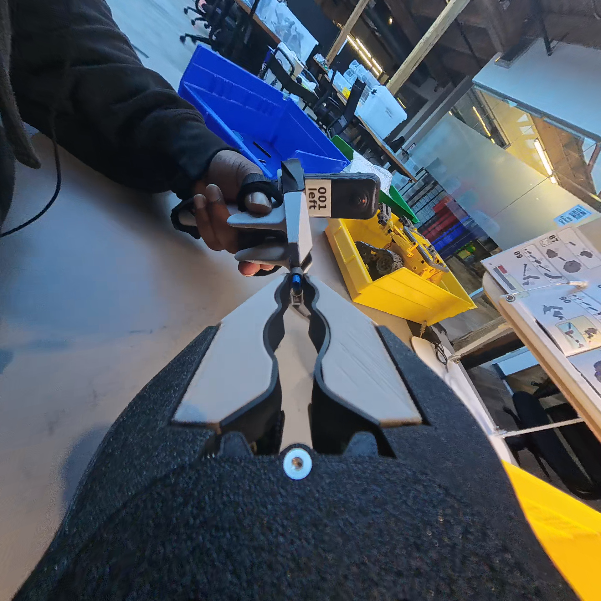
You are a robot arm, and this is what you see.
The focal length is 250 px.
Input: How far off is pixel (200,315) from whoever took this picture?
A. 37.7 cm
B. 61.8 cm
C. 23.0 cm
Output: C
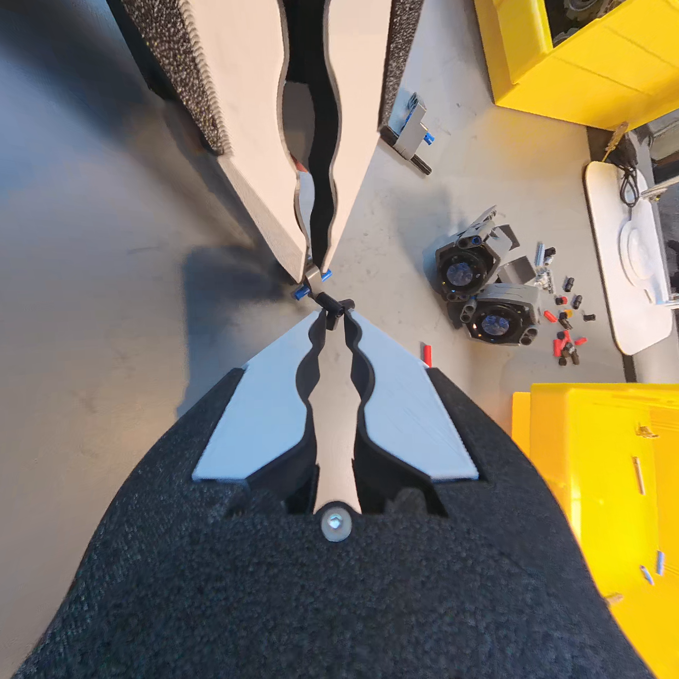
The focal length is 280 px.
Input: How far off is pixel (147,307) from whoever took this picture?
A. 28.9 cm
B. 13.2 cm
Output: B
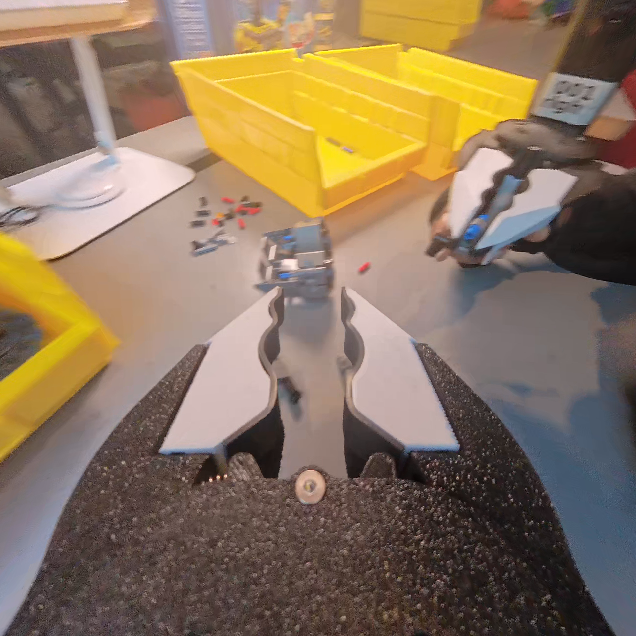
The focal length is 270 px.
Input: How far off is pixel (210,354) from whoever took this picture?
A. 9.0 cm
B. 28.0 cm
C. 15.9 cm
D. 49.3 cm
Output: A
